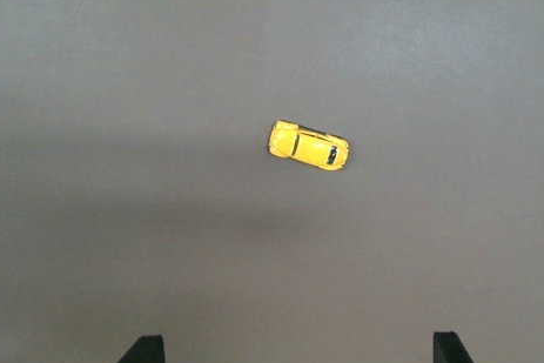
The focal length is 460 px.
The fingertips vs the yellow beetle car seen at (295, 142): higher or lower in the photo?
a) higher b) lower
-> b
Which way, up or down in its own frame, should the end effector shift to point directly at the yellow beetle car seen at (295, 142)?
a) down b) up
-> b
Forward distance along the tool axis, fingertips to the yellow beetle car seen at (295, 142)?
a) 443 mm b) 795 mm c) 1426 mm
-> a
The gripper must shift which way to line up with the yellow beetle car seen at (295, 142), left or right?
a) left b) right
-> a
